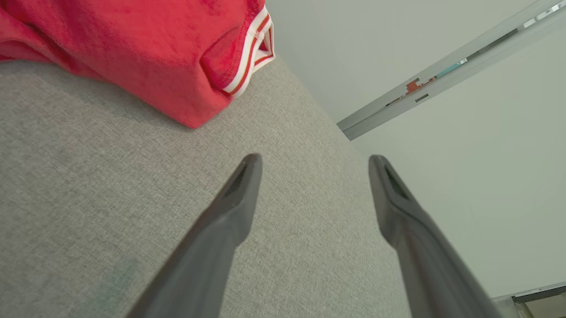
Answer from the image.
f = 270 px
Compute the depth of the red garment at pixel (136,31) in camera coordinates.
~0.148 meters.
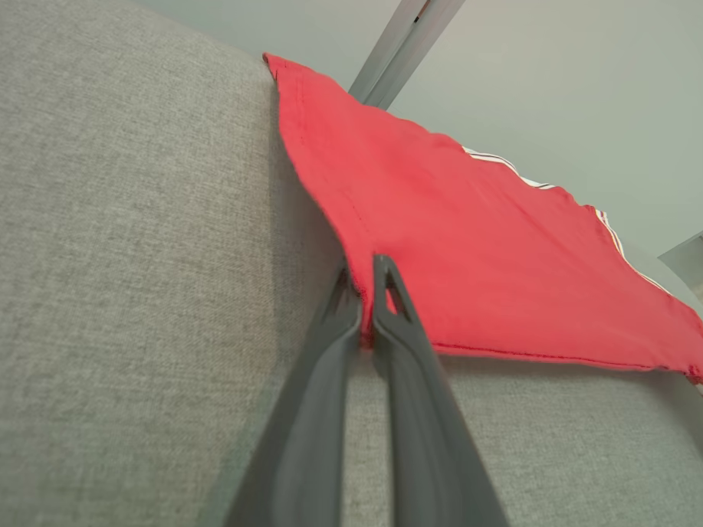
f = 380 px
Compute the depth of the garment at pixel (477,274) in camera coordinates.
~0.200 meters.
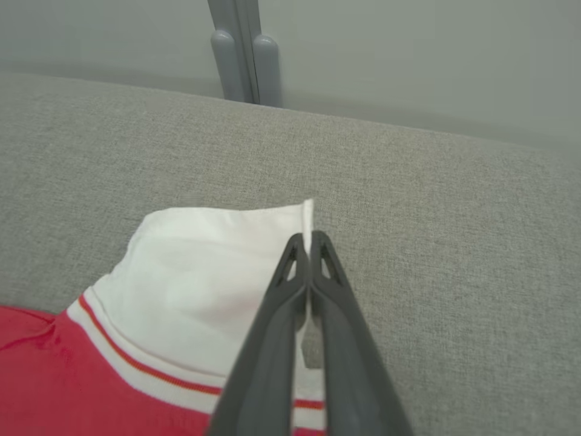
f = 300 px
Compute the depth of pixel (276,138) in camera coordinates.
~0.221 meters.
